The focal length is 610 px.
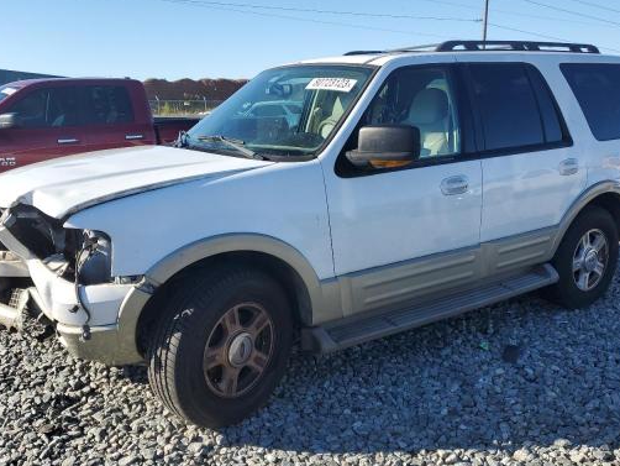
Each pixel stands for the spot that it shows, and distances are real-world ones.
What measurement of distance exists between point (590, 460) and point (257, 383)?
1.75 metres

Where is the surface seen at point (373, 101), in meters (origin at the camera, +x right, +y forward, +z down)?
(0.38, 3.68, -0.78)

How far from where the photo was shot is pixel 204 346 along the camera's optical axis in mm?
3078

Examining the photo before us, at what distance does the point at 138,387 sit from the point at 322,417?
113 cm

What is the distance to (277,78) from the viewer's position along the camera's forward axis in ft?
14.5

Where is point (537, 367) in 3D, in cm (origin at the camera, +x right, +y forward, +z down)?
(151, 405, 89)

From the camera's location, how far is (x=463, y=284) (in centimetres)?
418

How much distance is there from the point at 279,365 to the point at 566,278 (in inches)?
105

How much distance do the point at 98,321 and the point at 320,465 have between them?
1.28 meters

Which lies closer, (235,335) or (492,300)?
(235,335)

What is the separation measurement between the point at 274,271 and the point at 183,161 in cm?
85

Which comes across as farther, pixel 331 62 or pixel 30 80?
pixel 30 80

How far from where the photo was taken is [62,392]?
359 centimetres

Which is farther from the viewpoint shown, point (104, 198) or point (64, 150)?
point (64, 150)

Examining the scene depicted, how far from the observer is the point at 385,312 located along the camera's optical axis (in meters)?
3.86

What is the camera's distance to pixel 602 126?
491 cm

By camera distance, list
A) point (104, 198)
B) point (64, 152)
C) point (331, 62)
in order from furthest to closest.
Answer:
point (64, 152) → point (331, 62) → point (104, 198)

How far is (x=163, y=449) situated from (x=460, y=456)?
150cm

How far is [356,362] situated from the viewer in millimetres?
4077

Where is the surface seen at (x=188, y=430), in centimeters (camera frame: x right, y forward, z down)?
(-65, 325, 106)

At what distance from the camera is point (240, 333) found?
3.24 m

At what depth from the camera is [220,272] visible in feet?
10.4

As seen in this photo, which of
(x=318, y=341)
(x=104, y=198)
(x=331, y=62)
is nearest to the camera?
(x=104, y=198)
